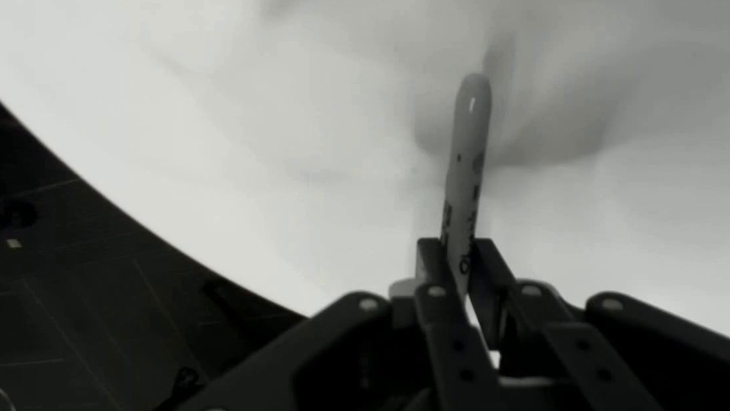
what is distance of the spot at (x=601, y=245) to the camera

20.6 cm.

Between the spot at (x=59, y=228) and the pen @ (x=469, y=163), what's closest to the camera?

The pen @ (x=469, y=163).

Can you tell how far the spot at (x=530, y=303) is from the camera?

12.1 cm.

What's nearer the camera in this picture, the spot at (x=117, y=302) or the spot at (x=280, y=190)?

The spot at (x=280, y=190).

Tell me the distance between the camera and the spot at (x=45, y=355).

166.7 cm.

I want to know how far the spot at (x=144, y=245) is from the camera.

129.8 cm.

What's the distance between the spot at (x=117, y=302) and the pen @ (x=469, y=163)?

152.4 cm.

